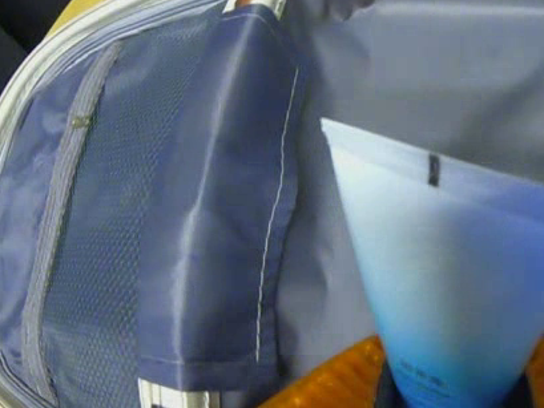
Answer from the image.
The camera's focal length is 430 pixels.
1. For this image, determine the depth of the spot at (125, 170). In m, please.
0.203 metres
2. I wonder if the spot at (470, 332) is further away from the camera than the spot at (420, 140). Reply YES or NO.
NO
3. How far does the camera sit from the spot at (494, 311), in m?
0.073 metres
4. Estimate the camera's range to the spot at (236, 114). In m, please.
0.153 metres
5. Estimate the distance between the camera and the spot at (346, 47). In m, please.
0.202 metres
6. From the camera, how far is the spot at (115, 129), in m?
0.218 metres
